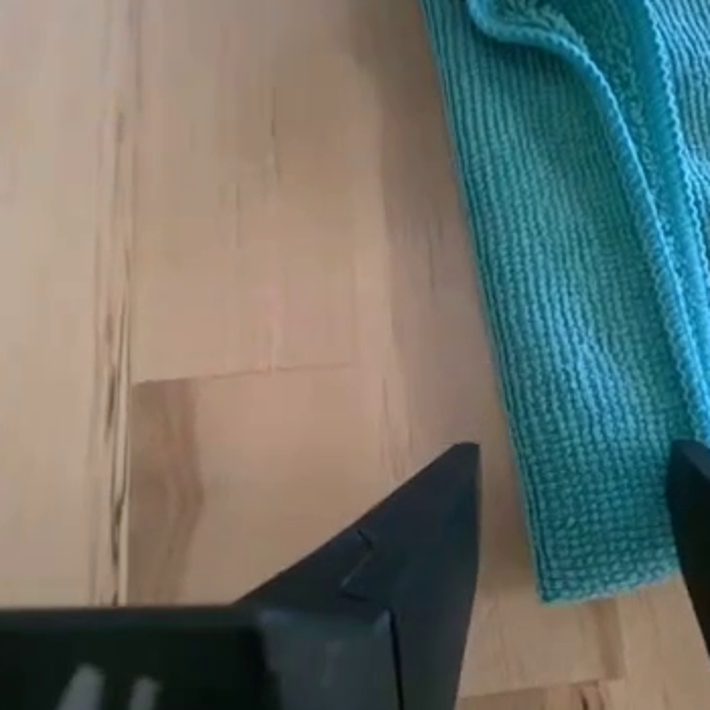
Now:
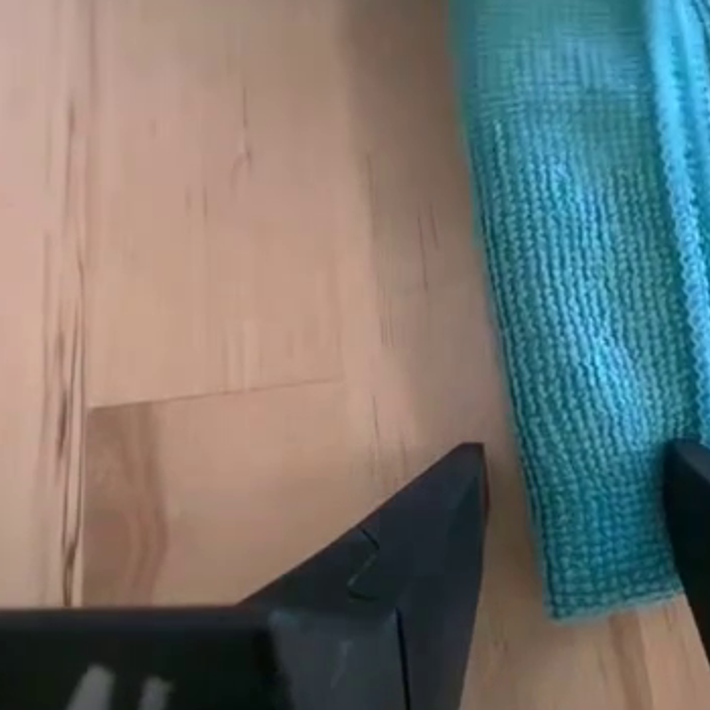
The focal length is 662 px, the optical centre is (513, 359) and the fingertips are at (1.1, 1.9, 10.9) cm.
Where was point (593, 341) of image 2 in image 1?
[577, 349]
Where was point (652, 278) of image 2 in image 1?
[630, 292]
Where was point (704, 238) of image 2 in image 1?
[681, 263]
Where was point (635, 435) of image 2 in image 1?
[618, 432]
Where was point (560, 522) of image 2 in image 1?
[544, 516]
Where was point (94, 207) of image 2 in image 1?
[139, 207]
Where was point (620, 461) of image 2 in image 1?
[599, 458]
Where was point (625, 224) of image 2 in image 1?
[604, 246]
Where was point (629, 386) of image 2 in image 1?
[614, 387]
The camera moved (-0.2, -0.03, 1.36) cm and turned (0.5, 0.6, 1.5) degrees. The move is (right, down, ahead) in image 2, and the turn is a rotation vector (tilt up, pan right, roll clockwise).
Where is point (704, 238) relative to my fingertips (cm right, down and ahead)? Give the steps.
Match in image 1: (681, 263)
Lens distortion: small
With the camera's turn undone = (681, 263) rotated by (-0.5, -0.6, -1.5) degrees = (671, 265)
Shift in x = 671 − 704 = -33 px
Pixels from centre = 671 − 513 = 158 px
Depth = (focal length × move right − pixels from centre × move ahead) / shift = (662 × (-0.2) − 158 × 1.36) / (-33) = (-132.4 − 214.88) / (-33) = -347.28 / (-33) = 10.5 cm
Right of the camera = (x − centre x) × depth / focal length = (704 − 513) × 10.5 / 662 = 3.0 cm
Down from the camera = (y − centre y) × depth / focal length = (238 − 359) × 10.5 / 662 = -1.9 cm
Offset = (right, down, depth) − fingertips = (3.0, -1.9, 10.5) − (1.1, 1.9, 10.9) = (1.9, -3.8, -0.4) cm
Between the fingers? no
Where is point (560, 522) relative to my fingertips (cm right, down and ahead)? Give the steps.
Match in image 1: (544, 516)
Lens distortion: small
With the camera's turn undone = (544, 516) rotated by (-0.5, -0.6, -1.5) degrees = (541, 521)
Shift in x = 541 − 560 = -19 px
Pixels from centre = 541 − 513 = 28 px
Depth = (focal length × move right − pixels from centre × move ahead) / shift = (662 × (-0.2) − 28 × 1.36) / (-19) = (-132.4 − 38.08) / (-19) = -170.48 / (-19) = 9.0 cm
Right of the camera = (x − centre x) × depth / focal length = (560 − 513) × 9.0 / 662 = 0.6 cm
Down from the camera = (y − centre y) × depth / focal length = (522 − 359) × 9.0 / 662 = 2.2 cm
Offset = (right, down, depth) − fingertips = (0.6, 2.2, 9.0) − (1.1, 1.9, 10.9) = (-0.5, 0.3, -1.9) cm
Between the fingers? yes
